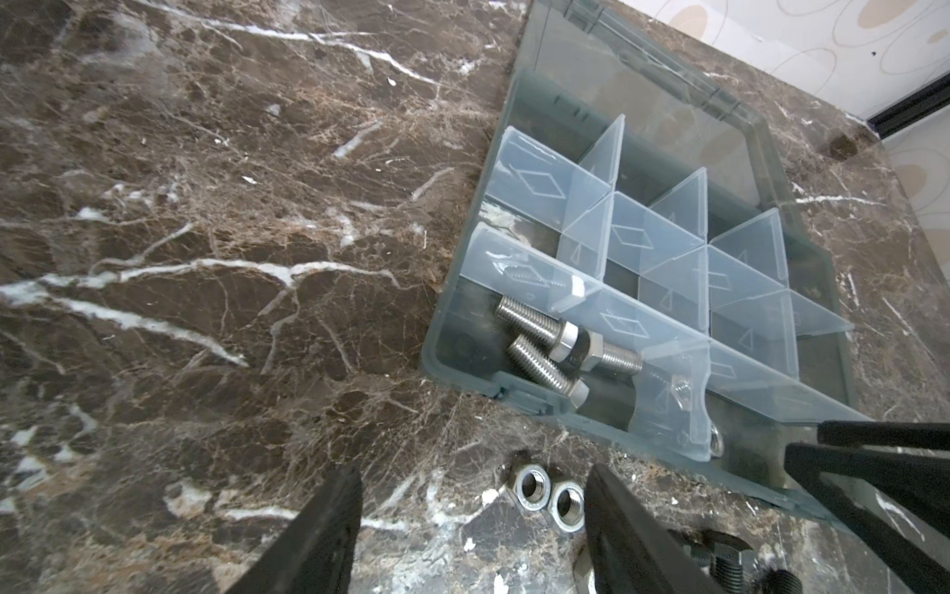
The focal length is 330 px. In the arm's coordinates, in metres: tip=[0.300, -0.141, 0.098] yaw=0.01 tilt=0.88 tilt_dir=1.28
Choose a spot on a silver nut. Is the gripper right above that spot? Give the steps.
Silver nut: pixel (529, 481)
Where the gripper would land: (410, 464)
Gap right in the picture ~ 0.069 m
Gap up in the picture ~ -0.011 m
Picture right, in the arm's axes = (cos(yaw), sin(yaw)) = (cos(0.01), sin(0.01)) = (1.000, 0.010)
Picture up, in the arm's axes = (-sin(yaw), cos(yaw)) = (-0.010, 1.000)
Move = gap right * picture right + gap up * picture up = 0.069 * (1.000, 0.010) + (-0.011) * (-0.010, 1.000) = (0.069, -0.010) m
Target = tip + move = (0.300, -0.141) + (0.069, -0.010) = (0.369, -0.151) m
Length of the move = sqrt(0.069**2 + (-0.010)**2) = 0.070 m
Lined up (within 0.02 m)? 0.070 >= 0.02, so no
